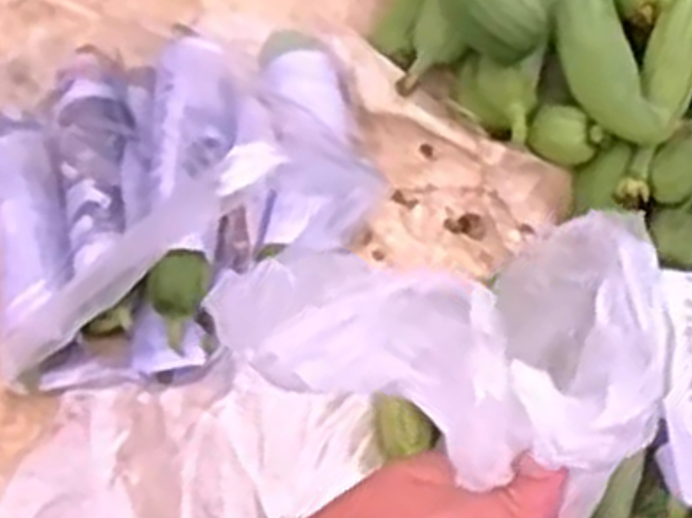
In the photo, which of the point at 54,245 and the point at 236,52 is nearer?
the point at 54,245

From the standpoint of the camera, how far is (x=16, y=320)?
93.2cm

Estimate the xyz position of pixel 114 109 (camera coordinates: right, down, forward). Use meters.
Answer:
(-0.175, -0.114, 0.983)

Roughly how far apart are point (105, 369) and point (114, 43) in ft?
0.87

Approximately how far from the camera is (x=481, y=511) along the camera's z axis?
447 millimetres

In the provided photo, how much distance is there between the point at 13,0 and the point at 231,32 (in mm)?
226

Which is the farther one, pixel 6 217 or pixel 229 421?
pixel 6 217

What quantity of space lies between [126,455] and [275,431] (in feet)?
0.35

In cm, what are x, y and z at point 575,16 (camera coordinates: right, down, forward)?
(17.8, -18.7, 100.9)

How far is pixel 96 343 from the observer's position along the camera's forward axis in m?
0.96

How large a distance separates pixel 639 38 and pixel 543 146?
4.76 inches

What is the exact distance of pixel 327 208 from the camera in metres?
0.84

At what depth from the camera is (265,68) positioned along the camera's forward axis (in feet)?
3.42

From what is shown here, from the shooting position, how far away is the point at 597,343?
1.506ft

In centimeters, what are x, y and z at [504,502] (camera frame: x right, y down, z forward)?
(5.6, 8.6, 45.6)

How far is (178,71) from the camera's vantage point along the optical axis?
998mm

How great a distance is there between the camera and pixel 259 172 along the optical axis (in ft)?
2.55

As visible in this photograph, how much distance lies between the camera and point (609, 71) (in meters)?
0.97

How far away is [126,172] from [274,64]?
6.40 inches
